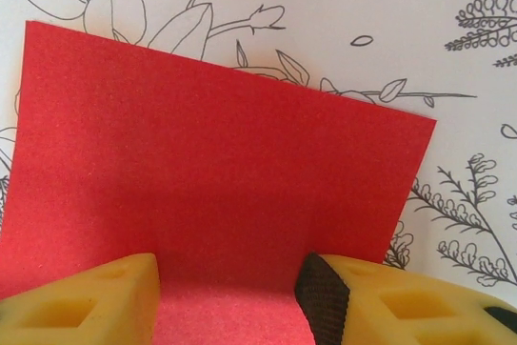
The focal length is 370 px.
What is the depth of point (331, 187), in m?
0.084
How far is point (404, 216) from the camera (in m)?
0.084
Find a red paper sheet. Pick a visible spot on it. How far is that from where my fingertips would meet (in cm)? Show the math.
Where the fingertips would meet: at (237, 268), depth ~ 9.3 cm
Red paper sheet: at (221, 170), depth ~ 8.6 cm
Ahead = object depth - fingertip depth = 8.6 - 9.3 = -0.7 cm
Right of the fingertips ~ -0.4 cm
Down from the fingertips ~ -2.5 cm
Straight-line distance = sqrt(ahead**2 + right**2 + down**2) = sqrt((-0.7)**2 + (-0.4)**2 + (-2.5)**2) = 2.6 cm
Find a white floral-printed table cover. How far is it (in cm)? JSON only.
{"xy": [392, 2], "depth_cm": 7.5}
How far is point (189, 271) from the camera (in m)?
0.093
